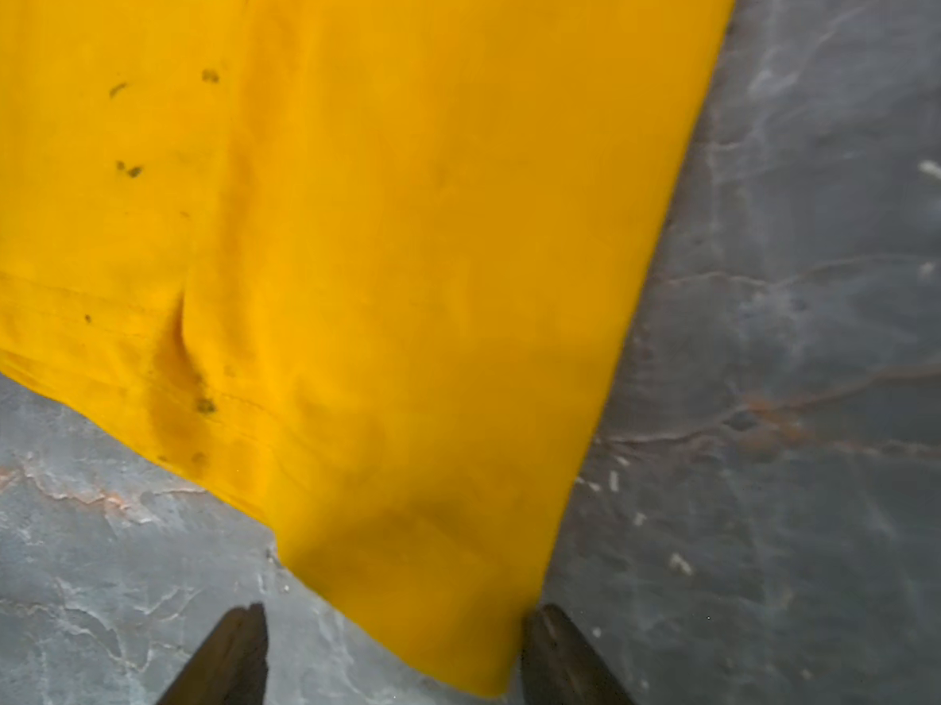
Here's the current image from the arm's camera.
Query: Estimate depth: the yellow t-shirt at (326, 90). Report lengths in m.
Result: 0.11 m.
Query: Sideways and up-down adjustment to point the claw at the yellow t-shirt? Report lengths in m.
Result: 0.02 m left and 0.08 m up.
